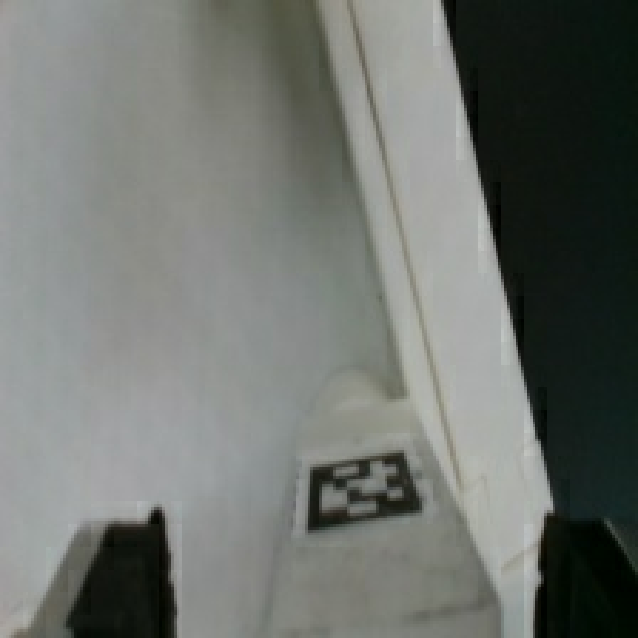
(1) please estimate depth for the spot at (340, 140)
Solution: 14 centimeters
(2) So how far away from us is the spot at (485, 326) in this picture?
Solution: 12 centimeters
(3) Give an estimate of the distance between the spot at (556, 240) and the spot at (46, 571).
Solution: 18 centimeters
(4) Report the point-to-point distance between the spot at (84, 257) and the spot at (397, 64).
Solution: 10 centimeters
(5) What's the depth of the spot at (397, 64) in this frame?
Solution: 11 centimeters
